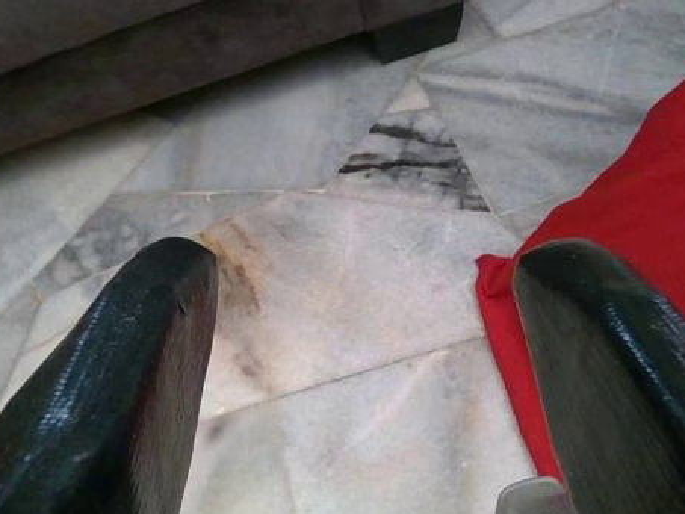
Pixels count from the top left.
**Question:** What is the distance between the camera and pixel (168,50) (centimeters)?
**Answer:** ~77.6 centimetres

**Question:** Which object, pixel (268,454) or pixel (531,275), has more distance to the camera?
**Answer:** pixel (268,454)

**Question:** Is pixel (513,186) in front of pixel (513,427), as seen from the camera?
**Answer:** nope

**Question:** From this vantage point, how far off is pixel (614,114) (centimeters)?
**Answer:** ~78.7 centimetres

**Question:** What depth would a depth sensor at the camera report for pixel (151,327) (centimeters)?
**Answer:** ~7.0 centimetres

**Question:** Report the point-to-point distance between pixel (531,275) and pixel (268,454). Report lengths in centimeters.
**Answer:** ~58.0 centimetres

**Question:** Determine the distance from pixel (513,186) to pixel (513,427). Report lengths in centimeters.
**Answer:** ~29.6 centimetres

